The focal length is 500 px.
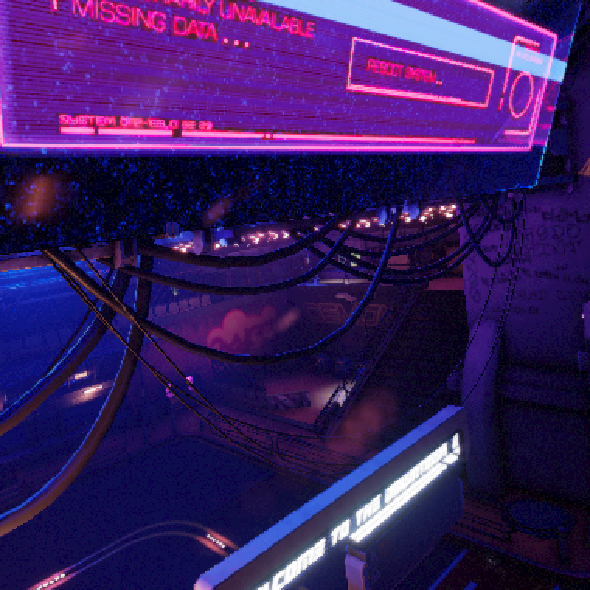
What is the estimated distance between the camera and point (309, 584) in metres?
15.5

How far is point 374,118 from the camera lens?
766 cm

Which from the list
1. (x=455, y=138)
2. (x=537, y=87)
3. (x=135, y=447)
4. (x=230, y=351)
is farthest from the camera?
(x=230, y=351)

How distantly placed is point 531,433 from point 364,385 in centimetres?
933

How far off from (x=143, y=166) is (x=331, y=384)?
2883 centimetres

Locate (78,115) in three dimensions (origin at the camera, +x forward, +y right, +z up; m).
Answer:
(4.42, -2.03, 1.68)

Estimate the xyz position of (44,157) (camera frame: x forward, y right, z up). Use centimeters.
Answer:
(432, -230, 126)

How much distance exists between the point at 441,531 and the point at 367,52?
7.22 m

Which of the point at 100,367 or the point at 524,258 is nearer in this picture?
the point at 524,258

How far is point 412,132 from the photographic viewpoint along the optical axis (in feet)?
27.9

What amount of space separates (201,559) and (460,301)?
61.4 ft

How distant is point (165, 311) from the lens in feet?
102

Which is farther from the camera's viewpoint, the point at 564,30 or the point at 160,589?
the point at 160,589

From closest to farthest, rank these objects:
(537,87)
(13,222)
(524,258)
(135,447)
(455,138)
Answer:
(13,222), (455,138), (537,87), (524,258), (135,447)

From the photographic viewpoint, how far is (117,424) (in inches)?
1139

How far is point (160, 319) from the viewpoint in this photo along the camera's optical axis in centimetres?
3050

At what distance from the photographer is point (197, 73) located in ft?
17.0

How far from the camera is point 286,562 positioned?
5.60 meters

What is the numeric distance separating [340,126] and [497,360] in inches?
543

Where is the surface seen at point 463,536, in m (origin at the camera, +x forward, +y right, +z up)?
(16.76, 5.31, -7.69)

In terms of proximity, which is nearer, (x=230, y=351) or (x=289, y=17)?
(x=289, y=17)

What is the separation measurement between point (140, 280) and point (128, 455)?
2176 cm

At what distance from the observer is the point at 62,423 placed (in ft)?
89.0
